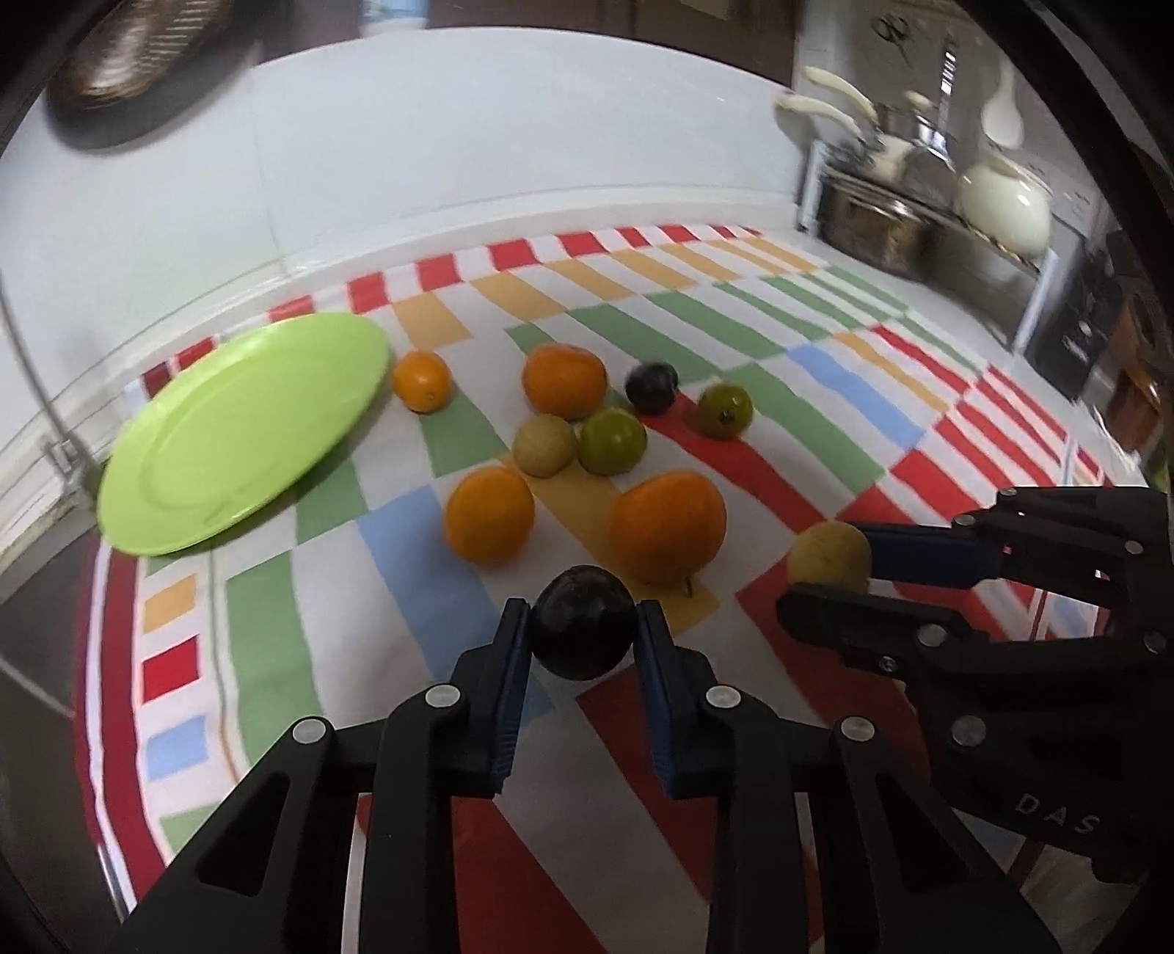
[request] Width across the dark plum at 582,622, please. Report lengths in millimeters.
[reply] Best guess: 30 mm.
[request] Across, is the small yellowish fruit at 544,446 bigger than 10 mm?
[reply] Yes
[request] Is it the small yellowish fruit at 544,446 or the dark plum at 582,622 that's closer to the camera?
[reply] The dark plum is nearer the lens.
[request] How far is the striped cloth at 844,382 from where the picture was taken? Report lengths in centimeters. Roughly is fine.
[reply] Its depth is about 26 cm.
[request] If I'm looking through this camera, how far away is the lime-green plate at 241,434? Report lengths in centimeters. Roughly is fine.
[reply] I'd say 21 cm.
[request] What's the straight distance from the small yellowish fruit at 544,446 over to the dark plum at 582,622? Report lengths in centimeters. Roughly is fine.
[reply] Close to 9 cm.
